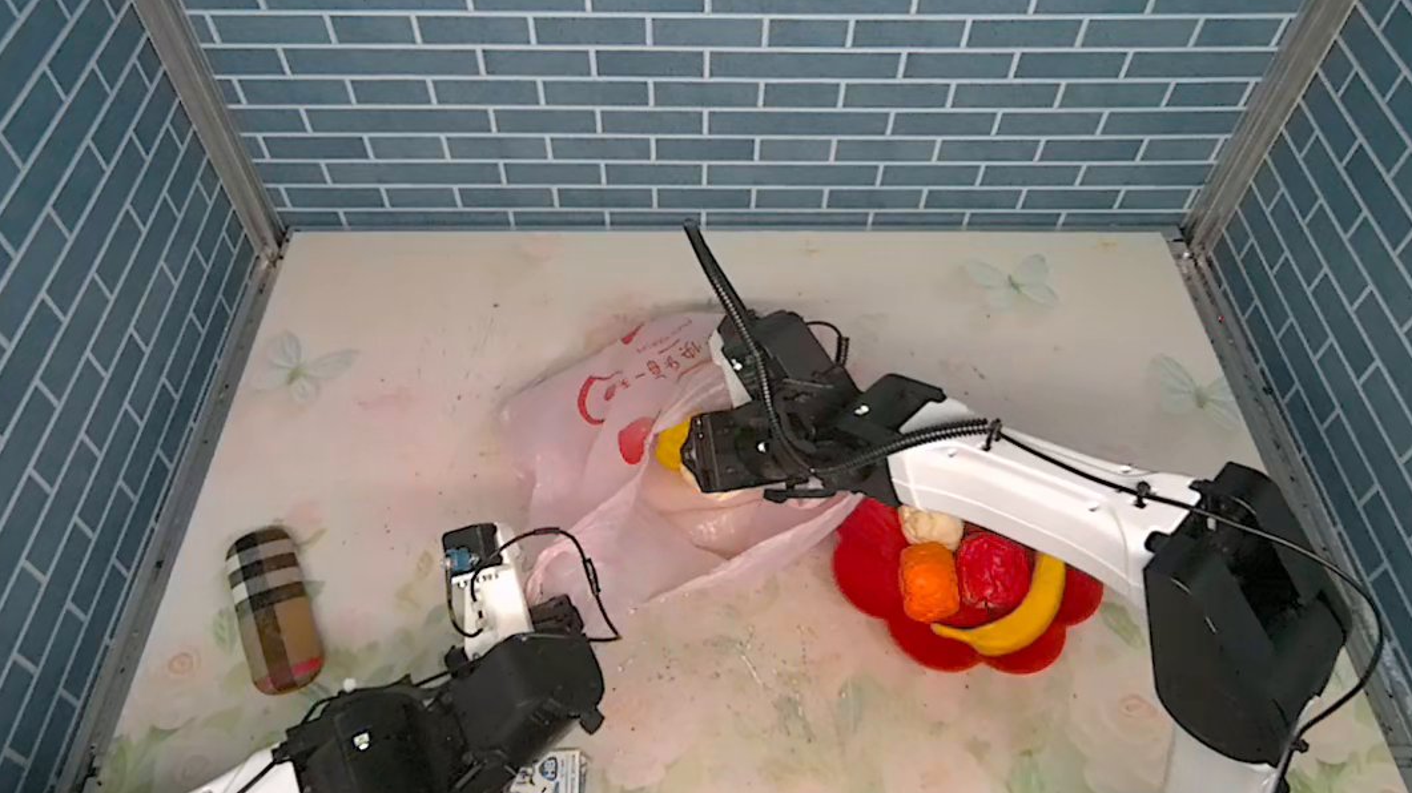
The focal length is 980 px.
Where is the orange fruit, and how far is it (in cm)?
(926, 567), 88.9 cm
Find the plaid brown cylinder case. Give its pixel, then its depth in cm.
(281, 628), 87.5 cm
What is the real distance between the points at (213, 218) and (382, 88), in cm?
26.0
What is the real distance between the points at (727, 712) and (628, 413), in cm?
27.9
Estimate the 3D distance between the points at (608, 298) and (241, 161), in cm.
46.4
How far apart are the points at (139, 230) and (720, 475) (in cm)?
65.8
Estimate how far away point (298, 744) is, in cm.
53.4
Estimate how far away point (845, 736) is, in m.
0.849
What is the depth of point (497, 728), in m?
0.545
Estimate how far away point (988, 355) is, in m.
1.125
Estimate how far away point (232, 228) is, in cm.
119.6
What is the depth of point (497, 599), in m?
0.679
